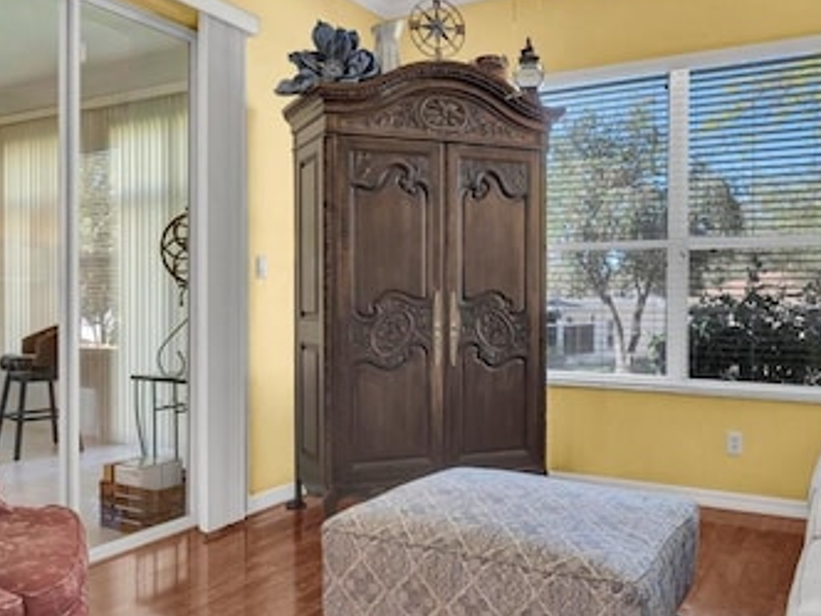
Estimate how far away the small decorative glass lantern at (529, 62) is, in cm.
329.1
